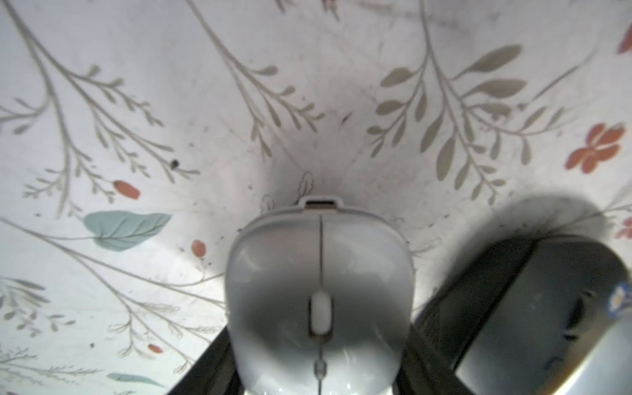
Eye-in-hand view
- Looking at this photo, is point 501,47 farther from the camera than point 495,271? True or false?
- false
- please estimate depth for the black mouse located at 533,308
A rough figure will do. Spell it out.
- eight centimetres
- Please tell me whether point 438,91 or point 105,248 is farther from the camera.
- point 105,248
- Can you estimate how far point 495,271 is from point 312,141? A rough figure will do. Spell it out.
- eight centimetres
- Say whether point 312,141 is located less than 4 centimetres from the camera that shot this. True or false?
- false
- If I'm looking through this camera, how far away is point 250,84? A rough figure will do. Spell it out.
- six centimetres
